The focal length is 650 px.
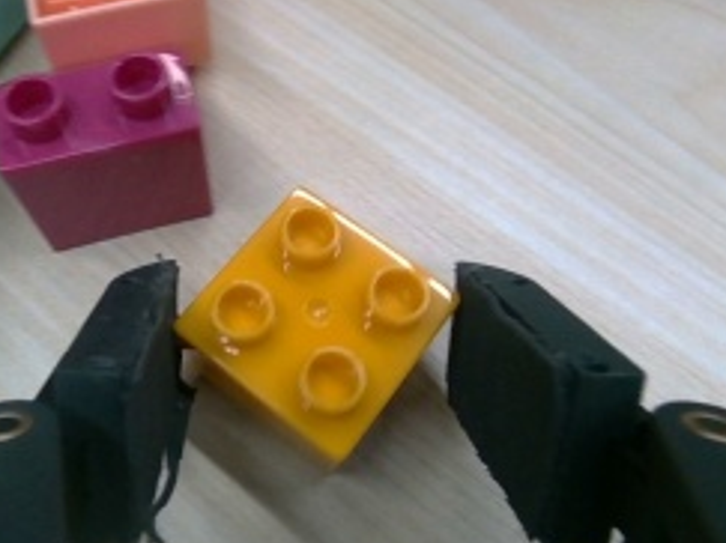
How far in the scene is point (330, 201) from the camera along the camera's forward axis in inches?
5.03

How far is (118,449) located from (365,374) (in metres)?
0.033

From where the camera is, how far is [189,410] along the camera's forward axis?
0.349 ft

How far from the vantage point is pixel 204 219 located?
122 millimetres

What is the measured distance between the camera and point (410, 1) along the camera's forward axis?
15.1cm

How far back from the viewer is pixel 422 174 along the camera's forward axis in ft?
0.436

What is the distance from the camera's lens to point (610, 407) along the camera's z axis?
70mm

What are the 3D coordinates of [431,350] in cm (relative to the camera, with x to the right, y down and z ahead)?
(1.1, 1.4, 11.6)

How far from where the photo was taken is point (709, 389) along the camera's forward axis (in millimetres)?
123

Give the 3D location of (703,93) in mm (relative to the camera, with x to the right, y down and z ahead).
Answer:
(71, -38, 150)

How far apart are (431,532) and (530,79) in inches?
3.75

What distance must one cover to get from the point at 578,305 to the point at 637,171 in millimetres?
34

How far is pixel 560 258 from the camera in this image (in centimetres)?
13.0

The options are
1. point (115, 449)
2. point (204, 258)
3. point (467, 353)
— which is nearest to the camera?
point (115, 449)

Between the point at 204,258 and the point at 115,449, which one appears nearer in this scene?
the point at 115,449

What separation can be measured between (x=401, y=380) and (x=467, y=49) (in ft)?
0.296

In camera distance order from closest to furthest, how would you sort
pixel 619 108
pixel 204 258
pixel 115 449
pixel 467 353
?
1. pixel 115 449
2. pixel 467 353
3. pixel 204 258
4. pixel 619 108

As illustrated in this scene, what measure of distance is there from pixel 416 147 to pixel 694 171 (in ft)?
0.183

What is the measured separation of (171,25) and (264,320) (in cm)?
6.7

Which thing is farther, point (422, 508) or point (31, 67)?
point (31, 67)

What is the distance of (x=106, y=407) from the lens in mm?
62

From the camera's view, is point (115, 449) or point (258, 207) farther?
point (258, 207)

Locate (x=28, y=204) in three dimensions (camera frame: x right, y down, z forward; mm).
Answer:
(-55, -11, 99)
